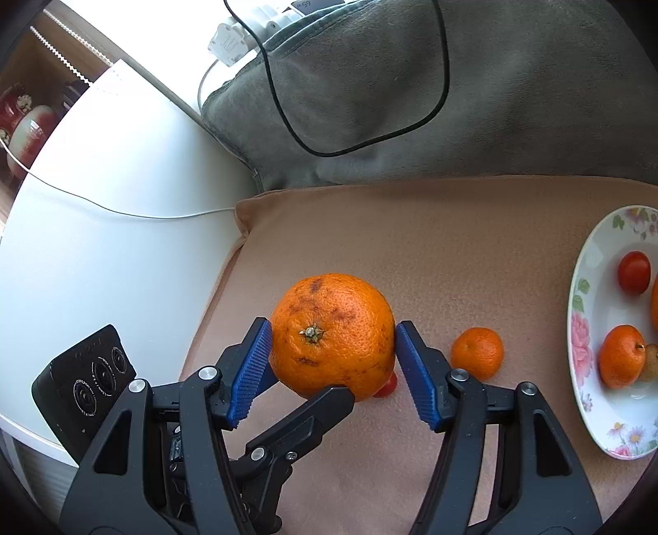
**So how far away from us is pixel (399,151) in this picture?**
211 mm

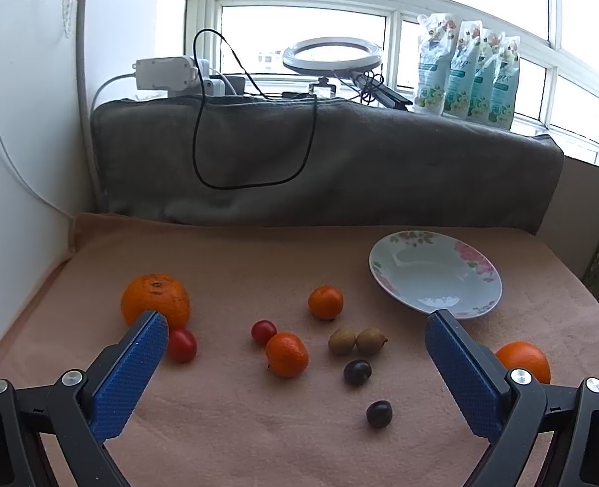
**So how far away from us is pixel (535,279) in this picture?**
374 mm

